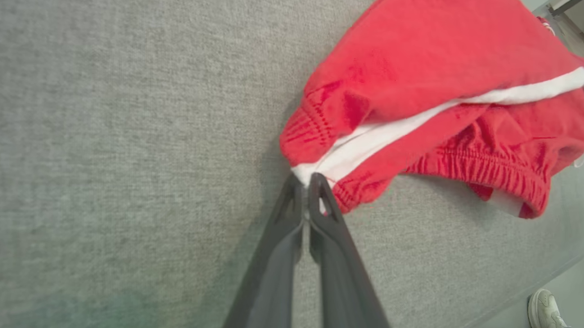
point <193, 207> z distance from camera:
10cm
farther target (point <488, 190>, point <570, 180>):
Point <570, 180>
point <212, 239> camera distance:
10cm
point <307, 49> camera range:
14cm
